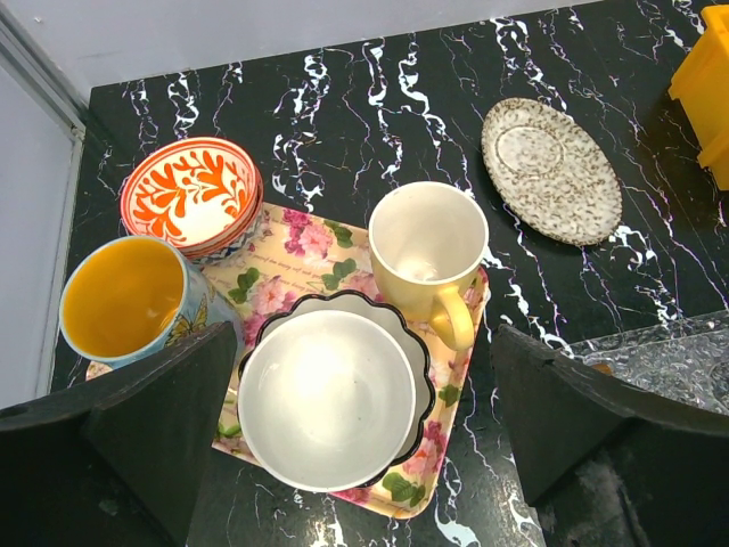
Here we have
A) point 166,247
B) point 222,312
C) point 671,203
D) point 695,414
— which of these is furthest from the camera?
point 671,203

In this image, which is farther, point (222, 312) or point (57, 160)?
point (57, 160)

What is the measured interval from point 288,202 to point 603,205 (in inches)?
11.82

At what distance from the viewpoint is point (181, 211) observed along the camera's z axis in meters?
0.408

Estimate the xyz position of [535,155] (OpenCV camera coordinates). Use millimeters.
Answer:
(170, -122, 441)

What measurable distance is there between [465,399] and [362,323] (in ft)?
0.382

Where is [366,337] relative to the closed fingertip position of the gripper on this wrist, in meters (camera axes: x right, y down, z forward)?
(0.002, 0.023, 0.161)

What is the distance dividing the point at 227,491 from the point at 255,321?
135mm

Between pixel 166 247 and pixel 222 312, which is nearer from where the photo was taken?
pixel 166 247

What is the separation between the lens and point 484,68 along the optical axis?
50.5 cm

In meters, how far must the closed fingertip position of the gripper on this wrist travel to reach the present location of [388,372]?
0.168

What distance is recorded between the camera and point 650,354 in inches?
11.30

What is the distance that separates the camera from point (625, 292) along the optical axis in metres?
0.381

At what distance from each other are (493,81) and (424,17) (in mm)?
120

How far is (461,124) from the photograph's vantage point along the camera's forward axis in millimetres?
472

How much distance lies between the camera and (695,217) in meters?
0.408

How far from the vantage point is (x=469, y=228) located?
31.4 cm

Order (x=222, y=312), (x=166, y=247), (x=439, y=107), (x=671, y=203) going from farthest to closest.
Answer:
1. (x=439, y=107)
2. (x=671, y=203)
3. (x=222, y=312)
4. (x=166, y=247)

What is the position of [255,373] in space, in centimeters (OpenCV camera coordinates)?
(-7.4, 6.4, 29.6)

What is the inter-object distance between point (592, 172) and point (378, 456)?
336 mm

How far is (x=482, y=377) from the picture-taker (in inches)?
14.16

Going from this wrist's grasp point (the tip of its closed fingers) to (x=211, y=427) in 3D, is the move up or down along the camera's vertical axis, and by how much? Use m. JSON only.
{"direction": "down", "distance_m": 0.024}

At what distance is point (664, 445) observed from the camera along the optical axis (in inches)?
2.49

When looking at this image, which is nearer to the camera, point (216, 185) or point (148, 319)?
point (148, 319)

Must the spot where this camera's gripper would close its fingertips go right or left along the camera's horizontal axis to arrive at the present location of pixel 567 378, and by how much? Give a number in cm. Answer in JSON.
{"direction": "right", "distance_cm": 4.5}

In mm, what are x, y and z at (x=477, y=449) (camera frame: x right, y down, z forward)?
(85, 131, 337)

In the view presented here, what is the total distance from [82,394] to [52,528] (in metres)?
0.024
